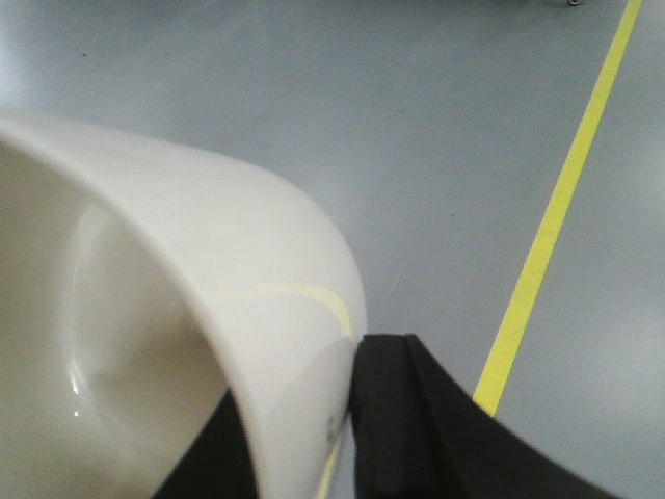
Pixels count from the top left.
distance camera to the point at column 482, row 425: 0.08 metres
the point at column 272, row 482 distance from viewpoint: 0.08 metres
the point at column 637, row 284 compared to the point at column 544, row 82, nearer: The point at column 637, row 284
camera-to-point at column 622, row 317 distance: 1.09 metres
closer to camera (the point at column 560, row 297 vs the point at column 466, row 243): The point at column 560, row 297
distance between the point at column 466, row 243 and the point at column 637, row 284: 0.45 metres
